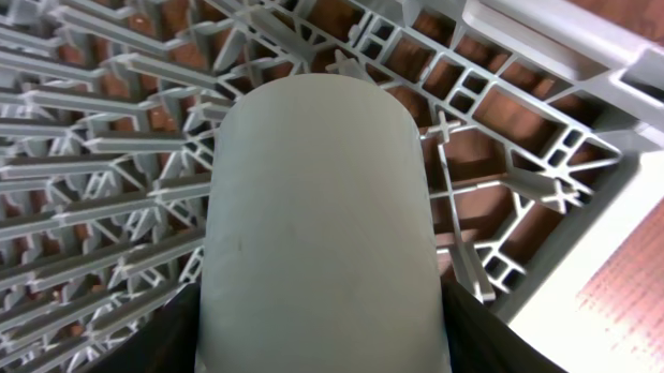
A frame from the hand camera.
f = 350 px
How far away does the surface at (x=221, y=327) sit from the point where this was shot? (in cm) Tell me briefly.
The depth of the surface at (x=221, y=327) is 7.8 cm.
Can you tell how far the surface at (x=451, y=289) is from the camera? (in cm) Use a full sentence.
The range from the camera to the surface at (x=451, y=289) is 9.2 cm.
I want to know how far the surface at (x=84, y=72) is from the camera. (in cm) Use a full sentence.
From the viewpoint of this photo, the surface at (x=84, y=72) is 28.0 cm away.
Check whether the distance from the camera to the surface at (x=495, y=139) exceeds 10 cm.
yes
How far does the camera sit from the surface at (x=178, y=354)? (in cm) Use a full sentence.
In camera coordinates, the surface at (x=178, y=354) has a depth of 8.0 cm.
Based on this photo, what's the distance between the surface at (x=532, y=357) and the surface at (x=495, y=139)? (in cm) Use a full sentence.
The actual distance between the surface at (x=532, y=357) and the surface at (x=495, y=139) is close to 18.2 cm.
